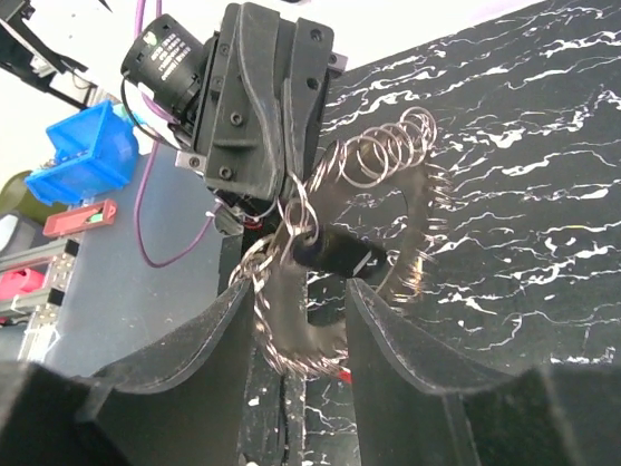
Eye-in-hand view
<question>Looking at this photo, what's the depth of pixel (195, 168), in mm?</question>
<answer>246 mm</answer>
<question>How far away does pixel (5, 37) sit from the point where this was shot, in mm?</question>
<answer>1422 mm</answer>
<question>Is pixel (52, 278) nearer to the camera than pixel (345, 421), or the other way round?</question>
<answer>Pixel (345, 421)</answer>
